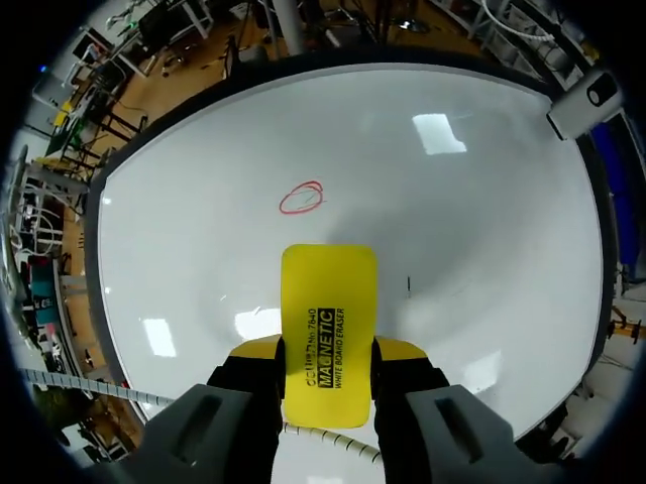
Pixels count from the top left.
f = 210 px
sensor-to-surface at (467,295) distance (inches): 6.1
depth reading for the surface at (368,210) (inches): 6.6
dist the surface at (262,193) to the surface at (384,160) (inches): 4.3
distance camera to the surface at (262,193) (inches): 6.9
